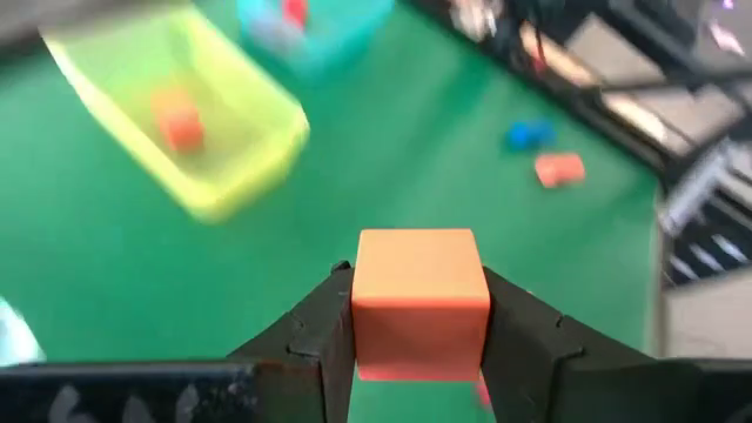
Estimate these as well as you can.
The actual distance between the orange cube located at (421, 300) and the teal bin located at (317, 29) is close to 51.9 cm.
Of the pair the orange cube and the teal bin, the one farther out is the teal bin.
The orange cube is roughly 3.1 cm across.
